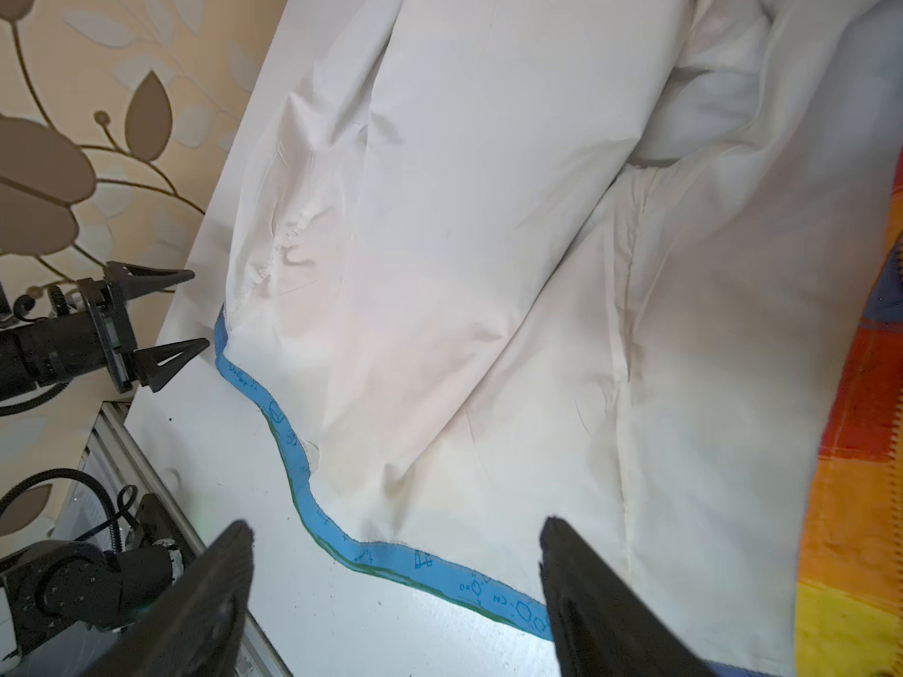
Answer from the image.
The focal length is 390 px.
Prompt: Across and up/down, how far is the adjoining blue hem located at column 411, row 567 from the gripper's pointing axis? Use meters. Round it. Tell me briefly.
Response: Move 0.01 meters to the right and 0.18 meters down.

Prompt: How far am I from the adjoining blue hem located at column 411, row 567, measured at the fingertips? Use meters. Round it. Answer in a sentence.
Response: The separation between the fingertips and the adjoining blue hem located at column 411, row 567 measures 0.21 meters.

